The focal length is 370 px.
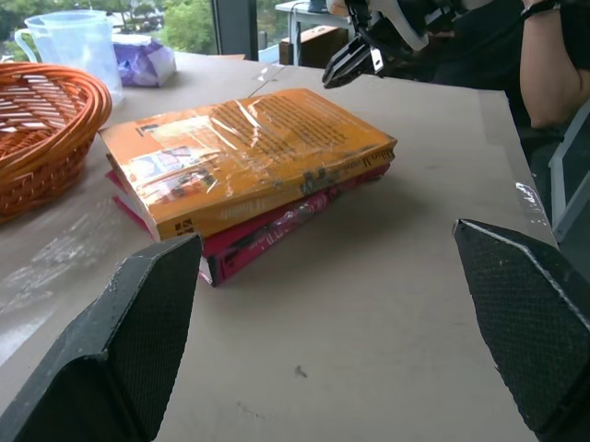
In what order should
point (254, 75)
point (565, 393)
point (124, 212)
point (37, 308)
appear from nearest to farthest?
point (565, 393)
point (37, 308)
point (124, 212)
point (254, 75)

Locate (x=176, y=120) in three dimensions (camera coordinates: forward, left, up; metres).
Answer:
(0.327, 0.107, 0.093)

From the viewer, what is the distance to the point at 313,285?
0.791 feet

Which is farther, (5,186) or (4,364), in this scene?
(5,186)

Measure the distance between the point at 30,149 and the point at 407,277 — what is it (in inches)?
11.31

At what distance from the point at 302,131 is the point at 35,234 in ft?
0.754

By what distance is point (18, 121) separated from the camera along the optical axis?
1.274 feet

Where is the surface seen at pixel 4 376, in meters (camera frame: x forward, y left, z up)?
(0.188, 0.153, -0.081)

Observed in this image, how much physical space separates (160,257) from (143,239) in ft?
0.701

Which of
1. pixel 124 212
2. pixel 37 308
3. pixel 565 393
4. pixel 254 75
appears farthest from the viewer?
pixel 254 75

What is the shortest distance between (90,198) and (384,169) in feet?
0.873

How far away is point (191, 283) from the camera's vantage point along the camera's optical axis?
0.093m

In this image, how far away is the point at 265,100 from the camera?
372mm

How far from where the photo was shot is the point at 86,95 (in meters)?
0.368

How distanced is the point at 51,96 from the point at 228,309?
0.340 meters

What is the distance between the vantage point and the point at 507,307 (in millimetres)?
77

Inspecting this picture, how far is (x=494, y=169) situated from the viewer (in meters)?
0.361

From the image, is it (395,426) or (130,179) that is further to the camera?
(130,179)

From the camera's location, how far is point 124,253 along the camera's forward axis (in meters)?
0.261

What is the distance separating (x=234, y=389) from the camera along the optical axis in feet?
0.602

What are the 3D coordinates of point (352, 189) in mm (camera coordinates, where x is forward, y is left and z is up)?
(333, -52, 30)

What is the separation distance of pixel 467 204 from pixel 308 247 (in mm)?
149

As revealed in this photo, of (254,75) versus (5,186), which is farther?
(254,75)
